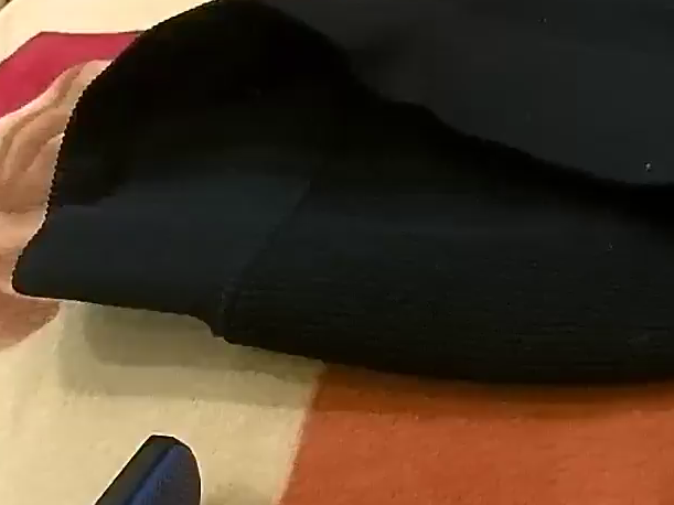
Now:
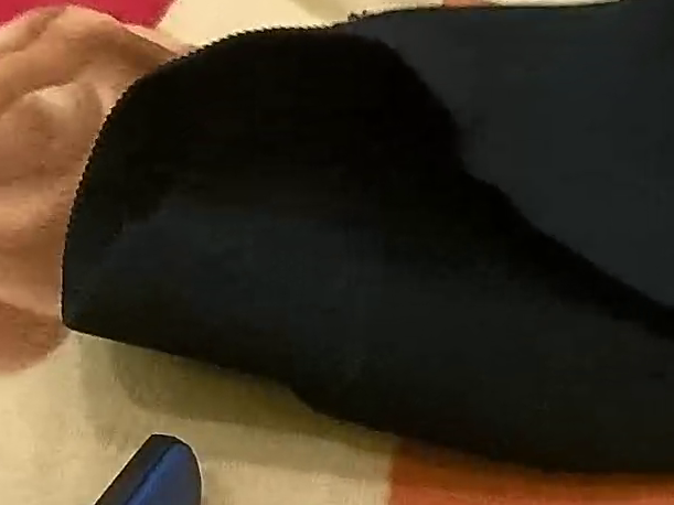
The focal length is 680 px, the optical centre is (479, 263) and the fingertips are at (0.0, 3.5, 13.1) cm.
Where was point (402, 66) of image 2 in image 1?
[285, 17]
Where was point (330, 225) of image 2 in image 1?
[260, 177]
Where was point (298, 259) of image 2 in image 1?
[213, 209]
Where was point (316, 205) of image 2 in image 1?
[249, 164]
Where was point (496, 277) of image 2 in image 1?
[450, 194]
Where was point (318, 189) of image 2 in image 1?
[253, 149]
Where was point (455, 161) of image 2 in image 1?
[367, 90]
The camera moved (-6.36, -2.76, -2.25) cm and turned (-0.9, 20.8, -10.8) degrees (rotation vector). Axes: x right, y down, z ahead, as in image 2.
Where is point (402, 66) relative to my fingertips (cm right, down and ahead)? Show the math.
In image 1: (285, 17)
Lens distortion: large, but it has little effect on this depth
Corrected for the turn = (285, 17) rotated by (0.9, -20.8, 10.8) degrees = (37, -106)
Shift in x = 37 − 402 = -365 px
Pixels from centre = 37 − 479 = -442 px
Depth = (focal length × move right − pixels from centre × move ahead) / shift = (680 × (-6.36) − (-442) × (-2.25)) / (-365) = (-4324.8 − 994.5) / (-365) = -5319.3 / (-365) = 14.6 cm
Right of the camera = (x − centre x) × depth / focal length = (402 − 479) × 14.6 / 680 = -1.7 cm
Down from the camera = (y − centre y) × depth / focal length = (66 − 263) × 14.6 / 680 = -4.2 cm
From the fingertips = (right, down, depth) − fingertips = (-1.7, -4.2, 14.6) − (0.0, 3.5, 13.1) = (-1.7, -7.7, 1.5) cm
Would closing now pinch that exact spot? no
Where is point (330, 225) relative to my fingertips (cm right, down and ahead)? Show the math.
In image 1: (260, 177)
Lens distortion: small
Corrected for the turn = (260, 177) rotated by (0.9, -20.8, 10.8) degrees = (-36, 72)
Shift in x = -36 − 330 = -366 px
Pixels from centre = -36 − 479 = -515 px
Depth = (focal length × move right − pixels from centre × move ahead) / shift = (680 × (-6.36) − (-515) × (-2.25)) / (-366) = (-4324.8 − 1158.75) / (-366) = -5483.55 / (-366) = 15.0 cm
Right of the camera = (x − centre x) × depth / focal length = (330 − 479) × 15.0 / 680 = -3.3 cm
Down from the camera = (y − centre y) × depth / focal length = (225 − 263) × 15.0 / 680 = -0.8 cm
From the fingertips = (right, down, depth) − fingertips = (-3.3, -0.8, 15.0) − (0.0, 3.5, 13.1) = (-3.3, -4.3, 1.9) cm
Would closing now pinch that exact spot? no
